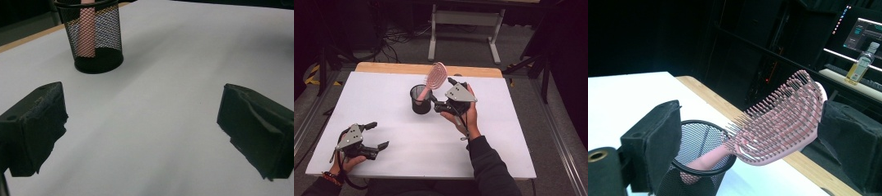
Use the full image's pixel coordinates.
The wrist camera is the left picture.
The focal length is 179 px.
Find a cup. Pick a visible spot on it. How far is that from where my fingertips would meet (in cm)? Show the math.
Where the fingertips would meet: at (145, 102), depth ≈ 11.2 cm
Cup: at (96, 42), depth ≈ 24.7 cm
Forward = object depth − fingertip depth = 24.7 − 11.2 = 13.5 cm
Right of the fingertips ≈ -5.5 cm
Down from the fingertips ≈ -8.0 cm
Total distance = √(forward² + right² + down²) = √(13.5² + (-5.5)² + (-8.0)²) = 16.6 cm
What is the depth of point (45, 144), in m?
0.08
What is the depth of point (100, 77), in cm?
26.9
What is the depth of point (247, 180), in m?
0.14
